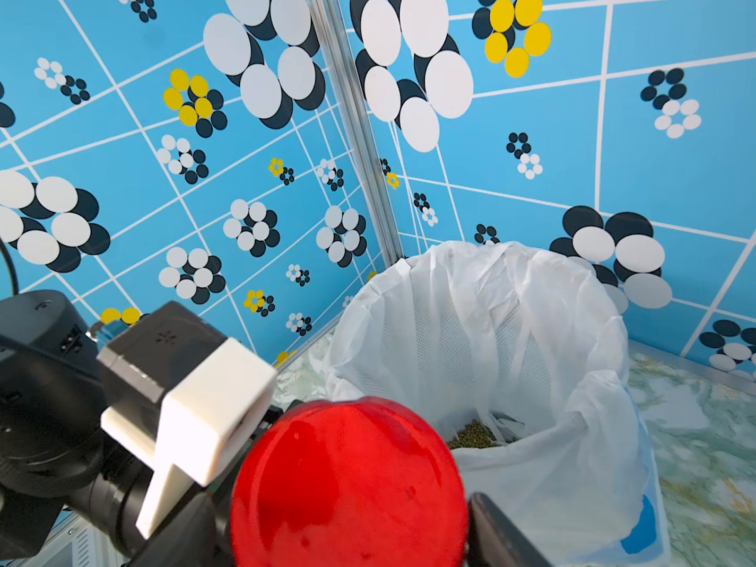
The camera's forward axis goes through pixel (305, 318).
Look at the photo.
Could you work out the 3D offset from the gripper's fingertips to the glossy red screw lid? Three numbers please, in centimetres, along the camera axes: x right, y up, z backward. (0.3, 0.6, 1.2)
